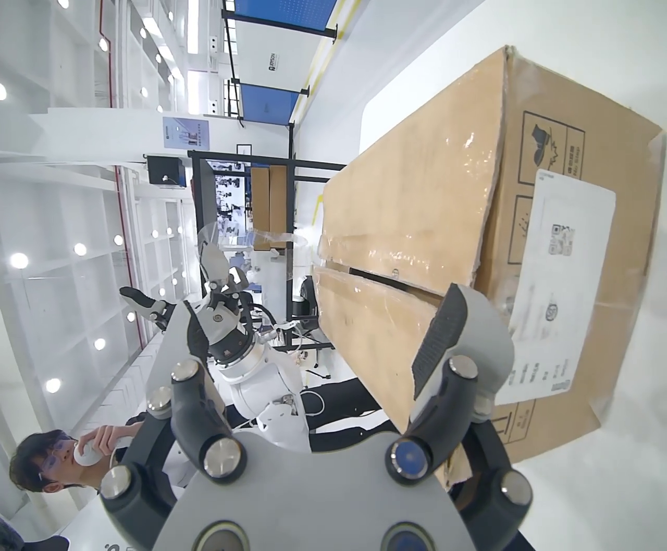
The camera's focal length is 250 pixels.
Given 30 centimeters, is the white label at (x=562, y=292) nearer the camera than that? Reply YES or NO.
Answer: YES
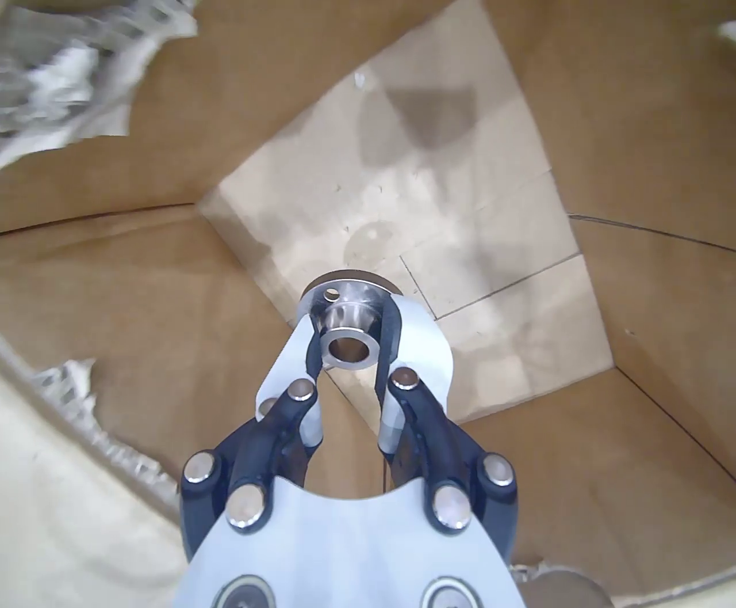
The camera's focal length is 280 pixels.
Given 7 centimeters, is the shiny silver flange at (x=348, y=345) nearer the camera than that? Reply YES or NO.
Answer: NO
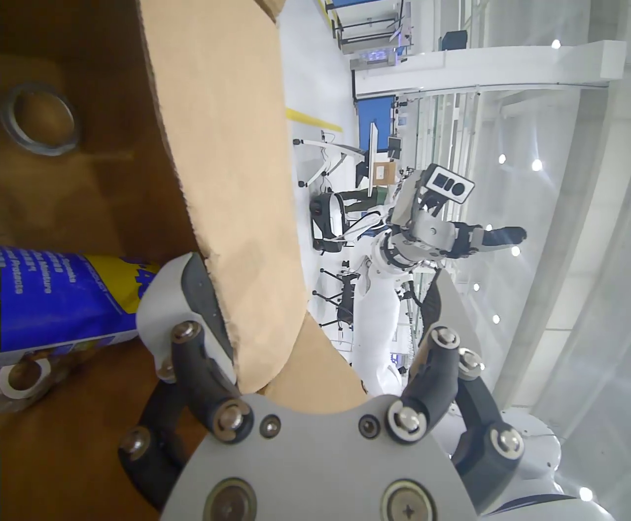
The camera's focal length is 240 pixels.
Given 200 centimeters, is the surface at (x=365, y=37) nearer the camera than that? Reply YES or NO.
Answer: NO
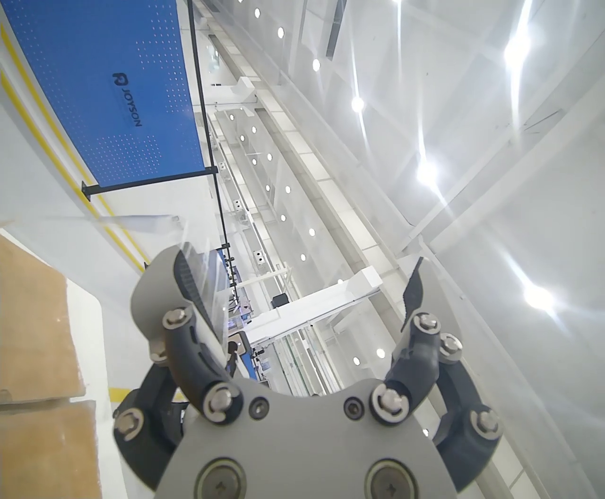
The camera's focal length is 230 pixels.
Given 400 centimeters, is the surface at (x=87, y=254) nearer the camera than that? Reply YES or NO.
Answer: YES
